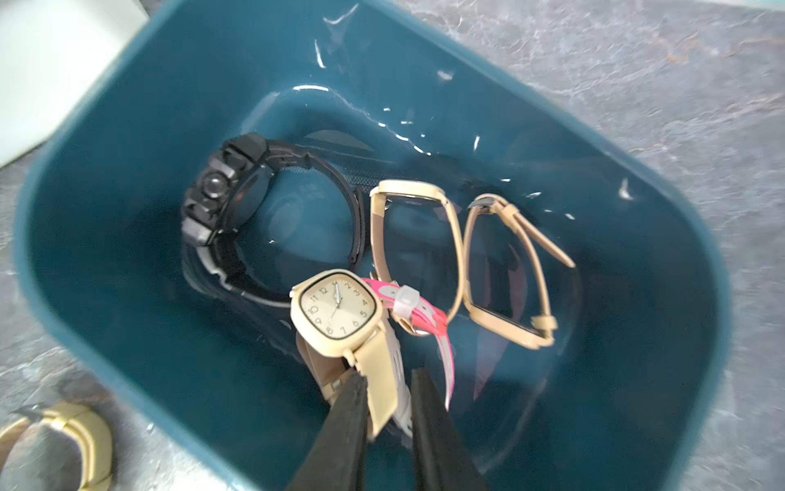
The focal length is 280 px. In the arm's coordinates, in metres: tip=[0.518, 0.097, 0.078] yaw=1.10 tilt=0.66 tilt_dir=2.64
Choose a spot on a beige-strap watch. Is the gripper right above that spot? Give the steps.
Beige-strap watch: pixel (69, 418)
Spot straight below the gripper: (387, 377)
Error right in the picture ≈ -0.158 m
Error up in the picture ≈ -0.025 m
Picture right, in the arm's axes = (cos(yaw), sin(yaw)) = (cos(1.10), sin(1.10)) = (0.454, 0.891)
Picture up, in the arm's axes = (-sin(yaw), cos(yaw)) = (-0.891, 0.454)
Move = error right × picture right + error up × picture up = -0.158 × (0.454, 0.891) + (-0.025) × (-0.891, 0.454) = (-0.049, -0.152) m
Goal = tip + move = (0.518, 0.097) + (-0.049, -0.152) = (0.469, -0.055) m
Length of the move = √((-0.049)² + (-0.152)²) = 0.160 m
Lined up (within 0.02 m)? 0.160 ≥ 0.02, so no
